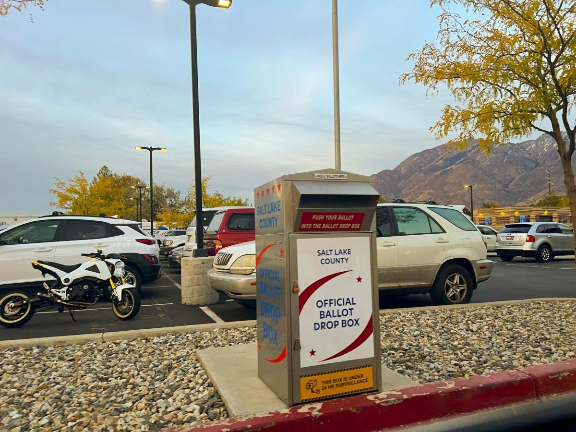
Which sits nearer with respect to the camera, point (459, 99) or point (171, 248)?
point (459, 99)

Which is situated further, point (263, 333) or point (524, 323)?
point (524, 323)

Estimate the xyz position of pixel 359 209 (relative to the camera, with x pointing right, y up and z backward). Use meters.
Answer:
(0.55, 0.05, -3.44)

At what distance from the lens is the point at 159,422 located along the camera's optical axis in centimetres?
328

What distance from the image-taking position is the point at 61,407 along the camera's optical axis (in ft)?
11.7

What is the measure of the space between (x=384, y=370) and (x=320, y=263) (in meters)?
1.44

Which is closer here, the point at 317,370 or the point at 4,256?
the point at 317,370

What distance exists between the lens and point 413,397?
134 inches

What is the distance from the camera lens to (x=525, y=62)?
7.17 meters

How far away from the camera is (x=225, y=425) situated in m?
3.00

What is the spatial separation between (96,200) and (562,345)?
39.5 metres

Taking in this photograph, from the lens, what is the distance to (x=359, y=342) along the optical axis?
3492 mm

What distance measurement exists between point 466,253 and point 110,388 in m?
6.26

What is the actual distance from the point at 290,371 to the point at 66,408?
186 centimetres

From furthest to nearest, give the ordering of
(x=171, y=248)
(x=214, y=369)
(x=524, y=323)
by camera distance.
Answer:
(x=171, y=248) → (x=524, y=323) → (x=214, y=369)

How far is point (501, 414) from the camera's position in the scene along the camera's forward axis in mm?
3551

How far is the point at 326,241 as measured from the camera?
3.44 metres

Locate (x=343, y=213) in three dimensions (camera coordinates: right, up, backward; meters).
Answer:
(0.43, 0.02, -3.42)

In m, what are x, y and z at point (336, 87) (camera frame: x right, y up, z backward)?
(1.20, 3.20, -11.06)

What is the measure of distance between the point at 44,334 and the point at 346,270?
16.1 ft

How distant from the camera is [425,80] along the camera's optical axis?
8398 millimetres

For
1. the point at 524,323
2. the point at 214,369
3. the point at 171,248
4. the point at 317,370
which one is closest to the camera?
the point at 317,370

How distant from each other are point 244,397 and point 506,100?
267 inches
